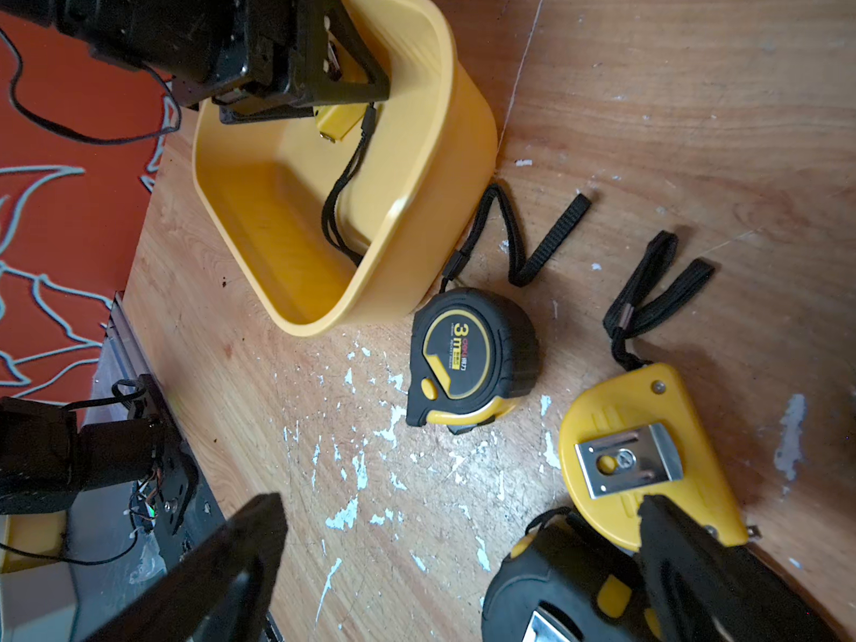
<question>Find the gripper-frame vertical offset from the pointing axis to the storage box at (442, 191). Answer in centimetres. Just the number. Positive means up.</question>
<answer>5.9</answer>
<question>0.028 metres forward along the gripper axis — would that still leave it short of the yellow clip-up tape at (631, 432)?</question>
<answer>yes</answer>
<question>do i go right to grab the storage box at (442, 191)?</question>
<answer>no</answer>
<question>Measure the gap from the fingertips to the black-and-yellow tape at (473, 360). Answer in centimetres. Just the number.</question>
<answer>7.3</answer>
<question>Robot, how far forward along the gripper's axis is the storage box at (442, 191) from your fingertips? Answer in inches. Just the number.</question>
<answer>4.5</answer>
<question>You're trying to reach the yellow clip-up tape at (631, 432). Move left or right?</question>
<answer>right</answer>
